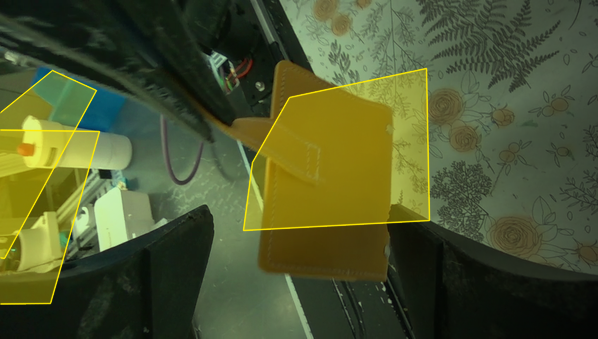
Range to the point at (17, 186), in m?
2.344
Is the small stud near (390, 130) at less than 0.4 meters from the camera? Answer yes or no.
yes
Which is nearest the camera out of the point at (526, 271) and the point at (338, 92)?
point at (526, 271)
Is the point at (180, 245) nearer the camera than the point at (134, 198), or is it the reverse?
point at (180, 245)
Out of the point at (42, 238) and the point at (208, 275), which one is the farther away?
point at (42, 238)
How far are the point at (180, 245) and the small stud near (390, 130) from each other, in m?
0.132
